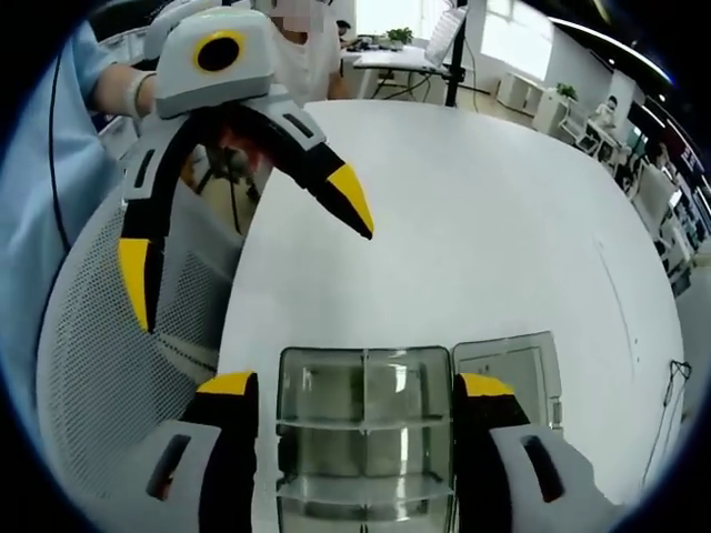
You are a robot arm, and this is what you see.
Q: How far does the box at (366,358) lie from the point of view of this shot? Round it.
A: approximately 16 cm
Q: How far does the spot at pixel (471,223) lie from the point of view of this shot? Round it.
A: approximately 27 cm
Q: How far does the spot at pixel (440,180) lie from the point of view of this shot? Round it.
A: approximately 31 cm
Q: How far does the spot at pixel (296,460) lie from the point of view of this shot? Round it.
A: approximately 14 cm
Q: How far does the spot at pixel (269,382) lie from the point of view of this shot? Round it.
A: approximately 18 cm
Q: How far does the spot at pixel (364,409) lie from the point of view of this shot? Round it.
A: approximately 17 cm
